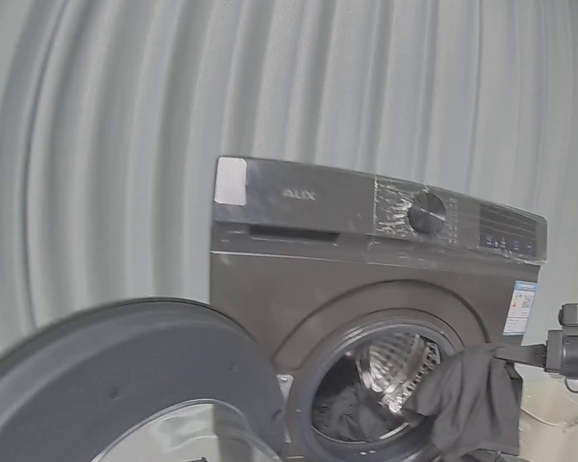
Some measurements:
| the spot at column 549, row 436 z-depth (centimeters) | 47.8 |
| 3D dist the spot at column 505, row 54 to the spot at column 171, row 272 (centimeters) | 151.8 |
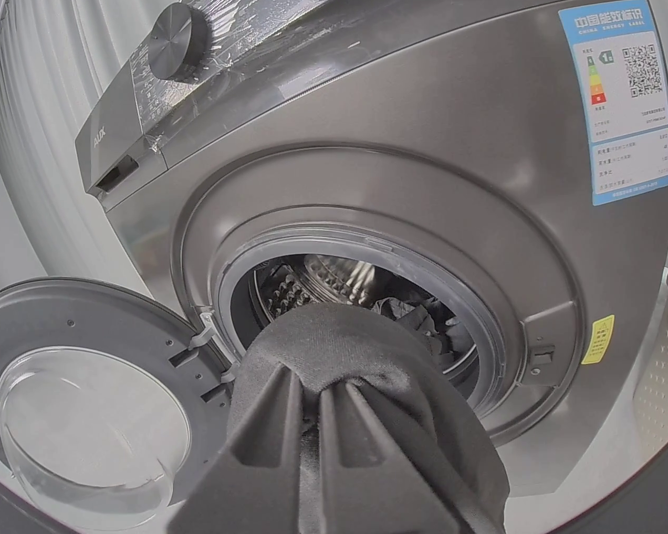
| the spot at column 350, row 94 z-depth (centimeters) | 13.8 |
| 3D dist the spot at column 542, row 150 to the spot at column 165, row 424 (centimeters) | 51.1 |
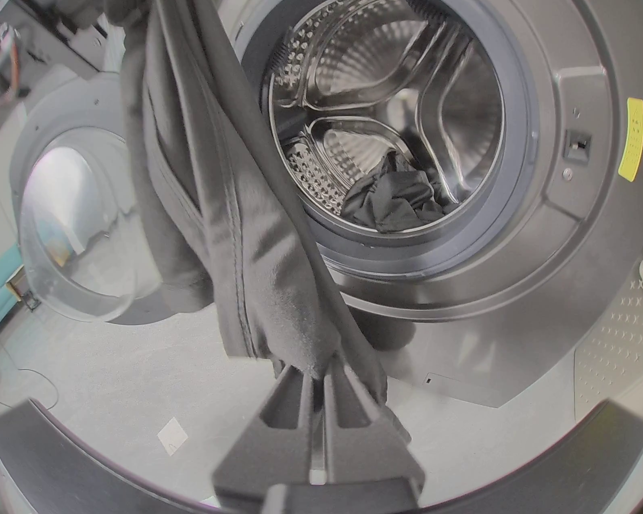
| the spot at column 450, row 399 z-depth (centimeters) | 34.6 |
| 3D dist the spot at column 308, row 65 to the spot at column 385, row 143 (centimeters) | 26.7 |
